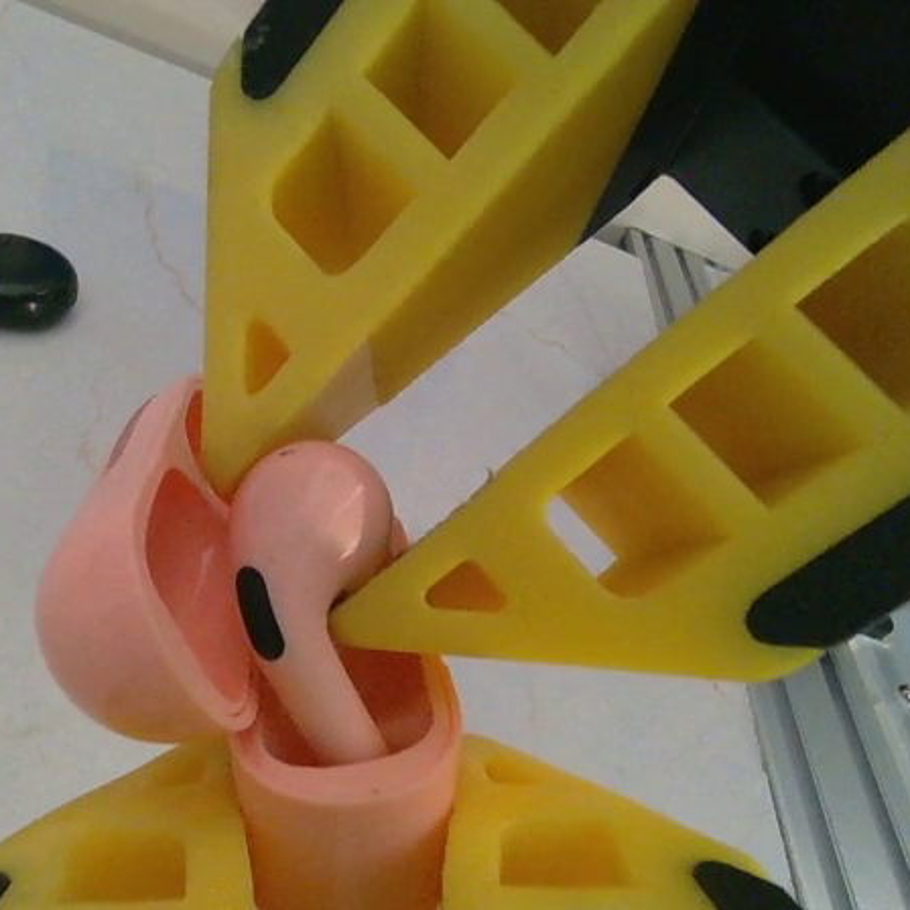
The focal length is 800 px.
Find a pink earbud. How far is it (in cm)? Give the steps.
Location: (311, 506)
Endpoints: (311, 443), (311, 746)
Size in pixels = 746 - 443 = 303 px
Actual size ~ 2.6 cm
Distance = focal length * actual size / size in pixels = 800 * 2.6 / 303 = 6.9 cm
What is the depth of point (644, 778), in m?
0.259
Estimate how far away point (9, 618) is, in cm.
22.6
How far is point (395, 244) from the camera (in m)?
0.064
